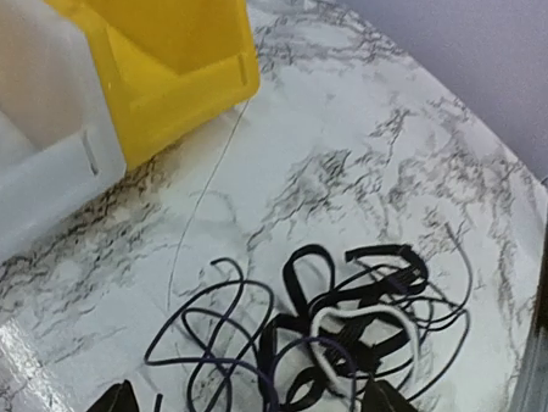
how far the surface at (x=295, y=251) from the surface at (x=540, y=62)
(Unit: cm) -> About 49.5 centimetres apart.
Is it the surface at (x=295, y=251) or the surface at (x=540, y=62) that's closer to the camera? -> The surface at (x=295, y=251) is nearer.
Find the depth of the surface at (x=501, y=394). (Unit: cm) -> The camera is 23.2 centimetres from the surface at (x=501, y=394).
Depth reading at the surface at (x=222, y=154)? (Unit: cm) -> Its depth is about 25.1 centimetres.
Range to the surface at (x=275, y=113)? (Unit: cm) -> Depth: 30.0 centimetres.
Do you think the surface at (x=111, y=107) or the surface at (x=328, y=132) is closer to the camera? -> It's the surface at (x=111, y=107).
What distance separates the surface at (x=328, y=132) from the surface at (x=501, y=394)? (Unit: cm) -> Approximately 23.2 centimetres.
